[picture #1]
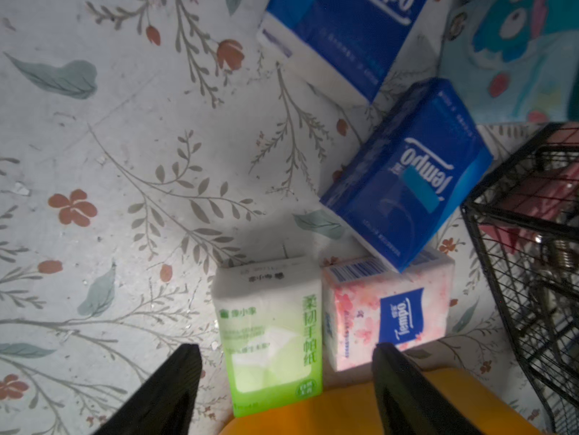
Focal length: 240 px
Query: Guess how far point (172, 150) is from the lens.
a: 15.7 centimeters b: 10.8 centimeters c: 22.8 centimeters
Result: b
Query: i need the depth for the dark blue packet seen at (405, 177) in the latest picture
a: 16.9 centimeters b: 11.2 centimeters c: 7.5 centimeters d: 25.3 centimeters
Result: b
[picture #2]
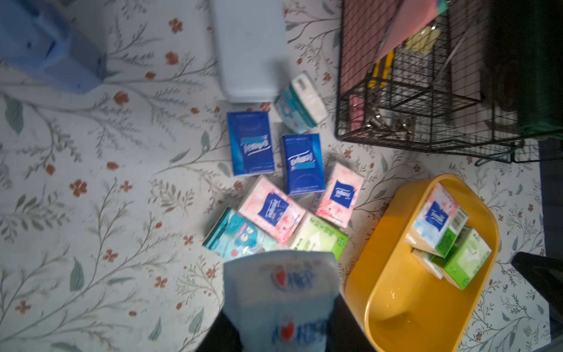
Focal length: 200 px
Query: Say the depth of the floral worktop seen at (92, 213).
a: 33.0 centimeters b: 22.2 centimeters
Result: b
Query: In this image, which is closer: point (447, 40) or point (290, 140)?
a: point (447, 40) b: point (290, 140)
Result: b
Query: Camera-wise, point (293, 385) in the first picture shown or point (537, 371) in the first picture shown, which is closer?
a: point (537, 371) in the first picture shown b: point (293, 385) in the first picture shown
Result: b
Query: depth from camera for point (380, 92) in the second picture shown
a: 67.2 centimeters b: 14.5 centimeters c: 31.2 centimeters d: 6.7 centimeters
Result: c
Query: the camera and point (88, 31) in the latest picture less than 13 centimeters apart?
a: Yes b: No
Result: b
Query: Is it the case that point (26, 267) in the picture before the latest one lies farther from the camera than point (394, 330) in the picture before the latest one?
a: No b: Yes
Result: a
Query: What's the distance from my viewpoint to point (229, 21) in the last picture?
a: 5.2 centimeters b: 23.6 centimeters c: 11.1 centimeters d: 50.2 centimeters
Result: b
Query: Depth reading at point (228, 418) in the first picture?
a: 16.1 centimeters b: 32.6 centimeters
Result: a
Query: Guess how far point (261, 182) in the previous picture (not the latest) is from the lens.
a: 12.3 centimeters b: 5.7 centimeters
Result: a
